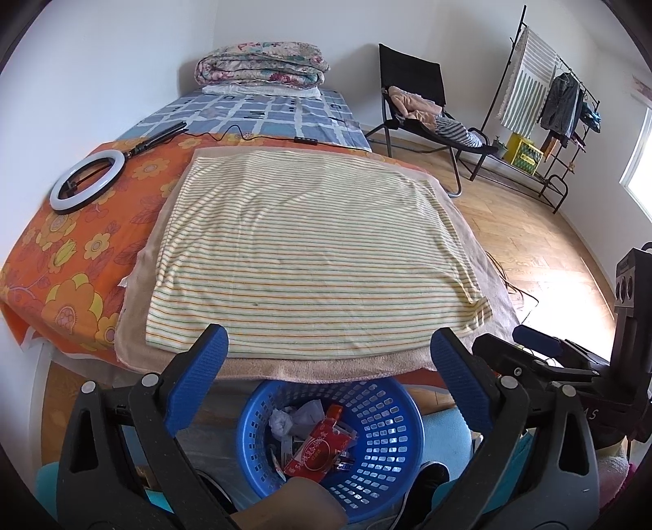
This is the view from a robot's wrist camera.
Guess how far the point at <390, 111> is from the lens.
roughly 1237 millimetres
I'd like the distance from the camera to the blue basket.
roughly 323 millimetres
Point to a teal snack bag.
There isn't a teal snack bag in this view.
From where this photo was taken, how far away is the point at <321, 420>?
roughly 393 millimetres
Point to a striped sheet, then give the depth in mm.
<310, 253>, 369 millimetres
